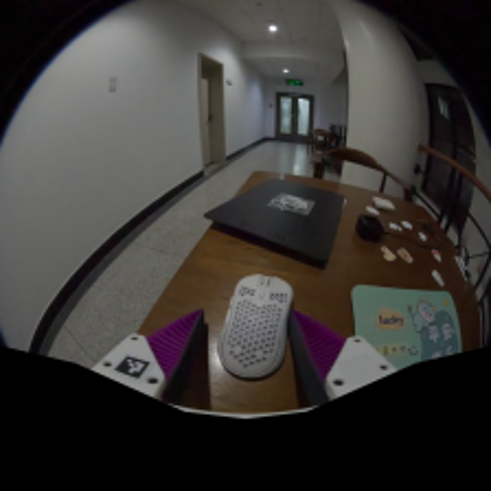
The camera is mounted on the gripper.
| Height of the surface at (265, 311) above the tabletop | 43 mm |
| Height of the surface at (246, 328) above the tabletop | 39 mm |
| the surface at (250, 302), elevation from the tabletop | 45 mm |
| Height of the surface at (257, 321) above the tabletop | 41 mm |
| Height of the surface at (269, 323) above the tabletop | 41 mm |
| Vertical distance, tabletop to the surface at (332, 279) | 0 mm |
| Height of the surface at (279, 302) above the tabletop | 43 mm |
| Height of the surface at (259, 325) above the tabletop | 40 mm |
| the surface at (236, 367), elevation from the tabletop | 19 mm |
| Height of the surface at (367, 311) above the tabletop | 0 mm |
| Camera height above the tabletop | 190 mm |
